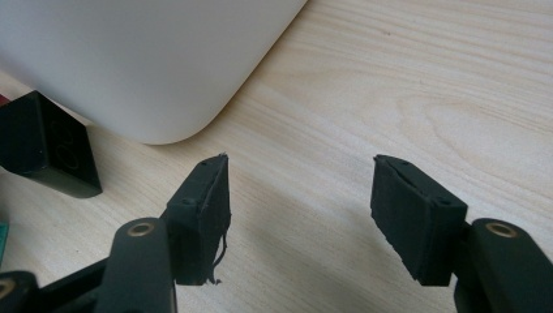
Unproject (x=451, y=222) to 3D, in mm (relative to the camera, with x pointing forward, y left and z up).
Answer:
(66, -41, -16)

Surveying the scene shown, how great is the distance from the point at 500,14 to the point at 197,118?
17.1cm

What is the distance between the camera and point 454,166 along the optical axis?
120 millimetres

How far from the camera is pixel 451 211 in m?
0.065

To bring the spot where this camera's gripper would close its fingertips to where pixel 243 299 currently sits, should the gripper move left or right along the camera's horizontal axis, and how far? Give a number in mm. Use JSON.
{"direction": "left", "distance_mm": 21}

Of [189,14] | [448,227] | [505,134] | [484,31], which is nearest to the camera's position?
[448,227]

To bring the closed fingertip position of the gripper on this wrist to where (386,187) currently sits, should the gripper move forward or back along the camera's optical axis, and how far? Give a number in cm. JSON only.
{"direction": "back", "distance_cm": 2.6}

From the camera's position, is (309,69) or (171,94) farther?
(309,69)

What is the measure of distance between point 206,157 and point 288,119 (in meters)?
0.045

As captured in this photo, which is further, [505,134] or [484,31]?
[484,31]

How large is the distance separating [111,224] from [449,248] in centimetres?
13.3

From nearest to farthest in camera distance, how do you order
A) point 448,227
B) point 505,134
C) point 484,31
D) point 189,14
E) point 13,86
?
point 448,227
point 189,14
point 505,134
point 484,31
point 13,86

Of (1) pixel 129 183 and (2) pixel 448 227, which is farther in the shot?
(1) pixel 129 183

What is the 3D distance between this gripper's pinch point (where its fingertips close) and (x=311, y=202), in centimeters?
1.8

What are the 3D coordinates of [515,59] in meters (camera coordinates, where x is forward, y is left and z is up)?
(0.140, -0.119, 0.048)

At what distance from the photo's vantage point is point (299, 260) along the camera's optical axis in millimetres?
112

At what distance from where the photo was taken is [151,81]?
0.104m

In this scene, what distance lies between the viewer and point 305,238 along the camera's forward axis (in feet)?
0.380

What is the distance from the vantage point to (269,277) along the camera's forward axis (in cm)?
11.1

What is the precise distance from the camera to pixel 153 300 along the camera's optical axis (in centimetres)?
4.5

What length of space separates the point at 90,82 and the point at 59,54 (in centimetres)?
1.3

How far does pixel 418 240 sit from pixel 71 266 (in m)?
0.139

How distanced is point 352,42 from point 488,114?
3.03 inches

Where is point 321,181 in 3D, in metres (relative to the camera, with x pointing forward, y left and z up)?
(0.126, -0.020, -0.011)

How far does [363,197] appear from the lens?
0.394ft

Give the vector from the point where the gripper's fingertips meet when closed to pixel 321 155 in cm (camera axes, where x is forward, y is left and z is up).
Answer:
(1.9, -1.2, 0.7)

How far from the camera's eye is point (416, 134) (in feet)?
0.424
